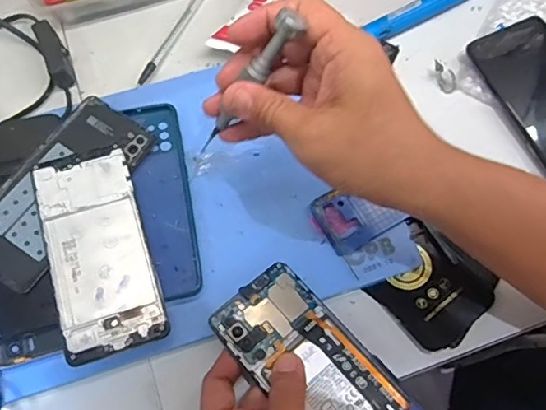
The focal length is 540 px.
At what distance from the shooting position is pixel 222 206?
42.0cm

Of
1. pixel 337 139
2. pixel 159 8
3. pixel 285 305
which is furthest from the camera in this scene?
pixel 159 8

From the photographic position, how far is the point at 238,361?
0.365m

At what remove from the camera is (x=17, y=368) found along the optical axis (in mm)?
375

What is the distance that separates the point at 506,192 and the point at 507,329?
0.133 meters

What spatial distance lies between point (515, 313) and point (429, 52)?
0.232 m

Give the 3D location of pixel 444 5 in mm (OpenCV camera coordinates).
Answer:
(156, -182, 491)

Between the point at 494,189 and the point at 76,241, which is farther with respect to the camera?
the point at 76,241

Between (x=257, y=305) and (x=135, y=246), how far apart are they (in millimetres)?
99

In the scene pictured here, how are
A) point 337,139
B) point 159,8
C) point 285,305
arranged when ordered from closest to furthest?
point 337,139 → point 285,305 → point 159,8

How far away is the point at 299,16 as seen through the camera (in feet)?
0.994

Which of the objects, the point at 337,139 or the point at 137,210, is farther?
the point at 137,210

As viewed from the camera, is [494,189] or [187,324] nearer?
[494,189]

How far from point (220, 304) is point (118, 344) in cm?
7.5

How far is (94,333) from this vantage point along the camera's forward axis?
36.7cm

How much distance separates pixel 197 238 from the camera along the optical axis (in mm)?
411

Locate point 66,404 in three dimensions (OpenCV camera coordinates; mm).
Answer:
(-144, 139, 374)

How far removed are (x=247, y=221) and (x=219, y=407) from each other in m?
0.139

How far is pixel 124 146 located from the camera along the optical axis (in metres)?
0.426

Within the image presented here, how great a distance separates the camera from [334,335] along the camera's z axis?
0.369m

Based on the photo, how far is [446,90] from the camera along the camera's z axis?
0.463 m

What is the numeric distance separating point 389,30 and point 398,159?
230mm

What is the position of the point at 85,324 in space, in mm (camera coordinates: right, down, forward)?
(-129, 82, 369)
